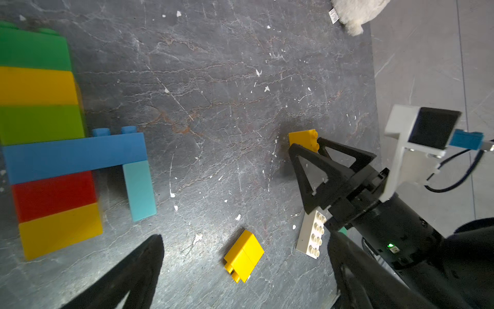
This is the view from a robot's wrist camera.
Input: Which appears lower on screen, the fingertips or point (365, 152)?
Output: the fingertips
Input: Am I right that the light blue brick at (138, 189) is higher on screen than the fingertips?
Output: yes
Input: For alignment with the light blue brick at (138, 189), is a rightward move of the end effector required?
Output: no
